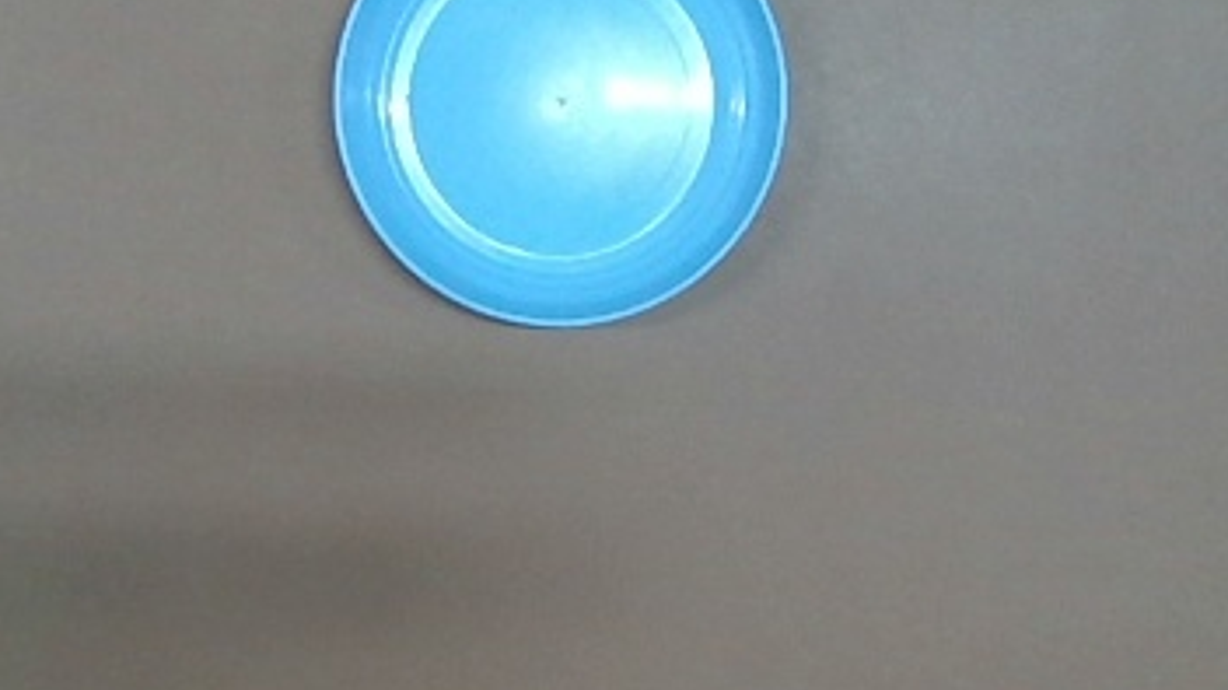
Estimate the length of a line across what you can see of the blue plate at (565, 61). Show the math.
Real size ~ 19.6 cm
Edges: (337, 98), (785, 98)
Apparent size = 785 - 337 = 448 px
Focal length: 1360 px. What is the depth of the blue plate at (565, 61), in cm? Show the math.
Distance = focal length * real size / apparent size = 1360 * 19.6 / 448 = 59.5 cm
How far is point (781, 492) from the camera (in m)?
0.624
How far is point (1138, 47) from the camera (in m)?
0.602
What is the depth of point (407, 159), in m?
0.609
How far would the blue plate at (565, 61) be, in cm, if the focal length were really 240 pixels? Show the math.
Distance = focal length * real size / apparent size = 240 * 19.6 / 448 = 10.5 cm
